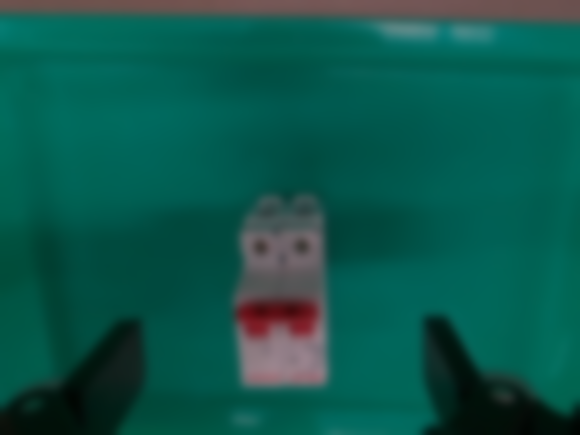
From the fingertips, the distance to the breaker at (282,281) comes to 3.1 cm.
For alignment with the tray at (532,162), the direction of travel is right.
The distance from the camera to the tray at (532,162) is 23.3 cm.
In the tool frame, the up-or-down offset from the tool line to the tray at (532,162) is 4.7 cm up.
